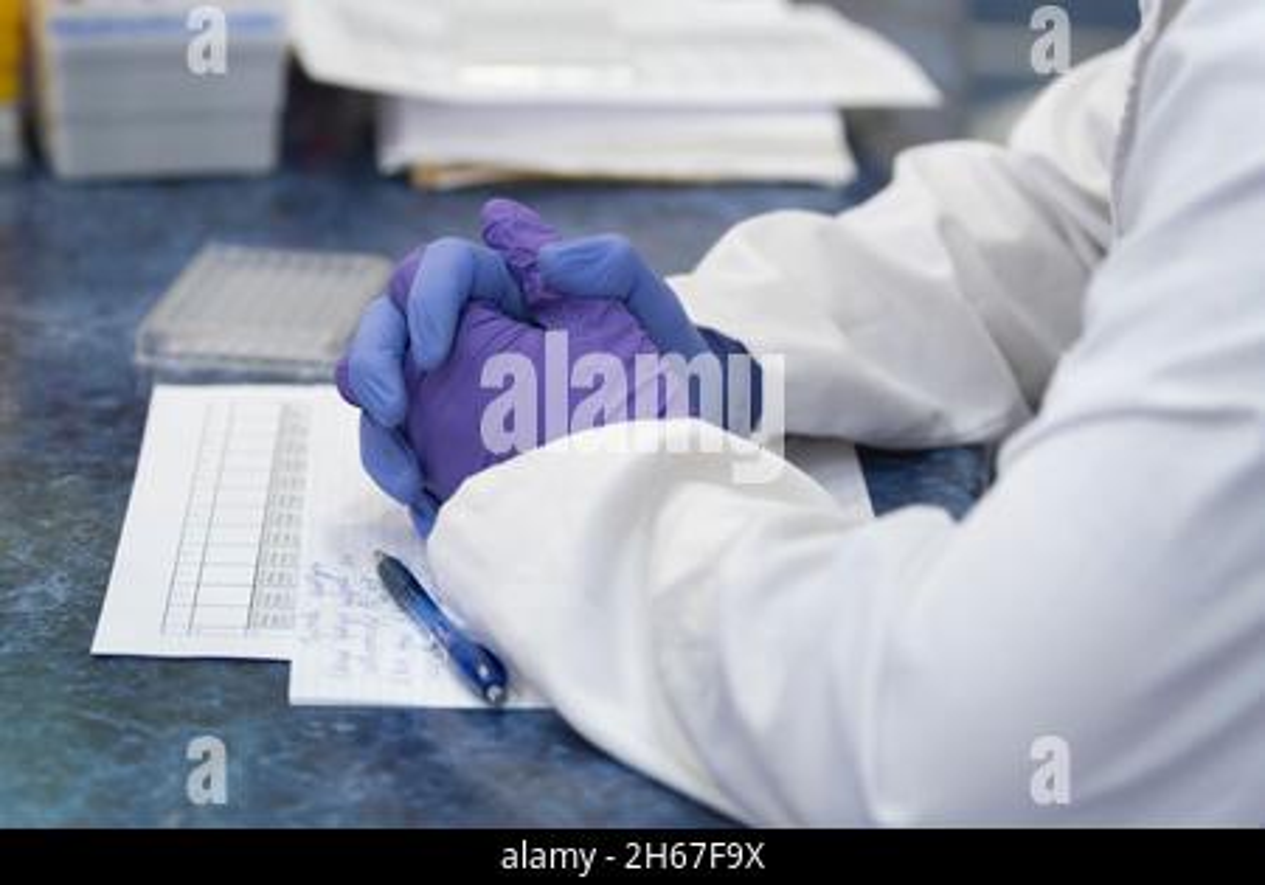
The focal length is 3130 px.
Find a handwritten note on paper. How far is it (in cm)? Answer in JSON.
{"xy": [358, 599], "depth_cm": 133.9}
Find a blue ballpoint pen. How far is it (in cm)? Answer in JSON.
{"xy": [445, 630], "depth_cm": 130.5}
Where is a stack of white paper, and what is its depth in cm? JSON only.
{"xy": [614, 144], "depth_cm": 190.5}
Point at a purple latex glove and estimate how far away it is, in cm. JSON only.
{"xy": [473, 344], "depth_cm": 136.7}
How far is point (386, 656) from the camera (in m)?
1.301
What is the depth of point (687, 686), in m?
1.233
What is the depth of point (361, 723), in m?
1.264
